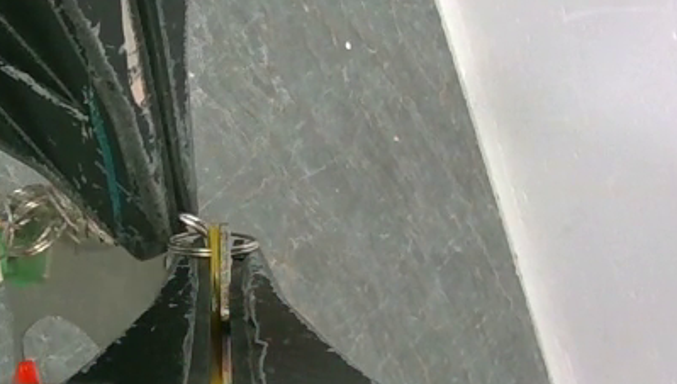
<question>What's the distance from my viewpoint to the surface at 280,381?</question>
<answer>Estimated at 8.1 centimeters.</answer>
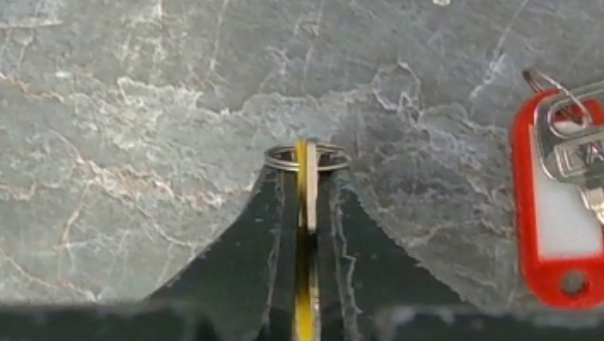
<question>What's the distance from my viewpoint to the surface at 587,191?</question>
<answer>Estimated at 16.0 centimeters.</answer>
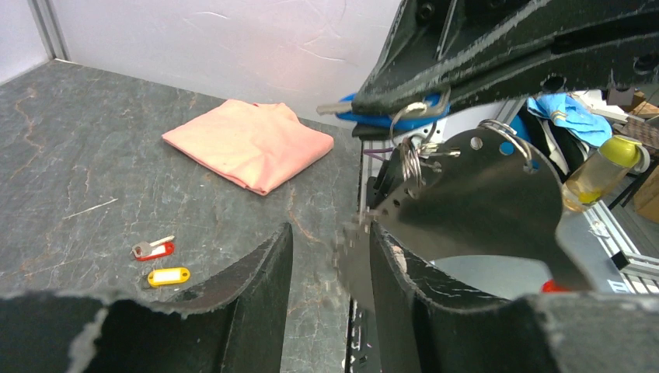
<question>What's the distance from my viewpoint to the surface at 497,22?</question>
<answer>Estimated at 13.7 centimeters.</answer>
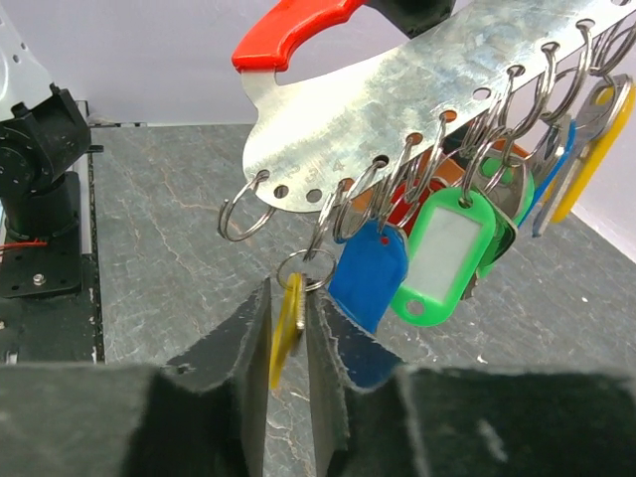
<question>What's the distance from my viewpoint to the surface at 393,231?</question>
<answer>Estimated at 11.9 centimeters.</answer>
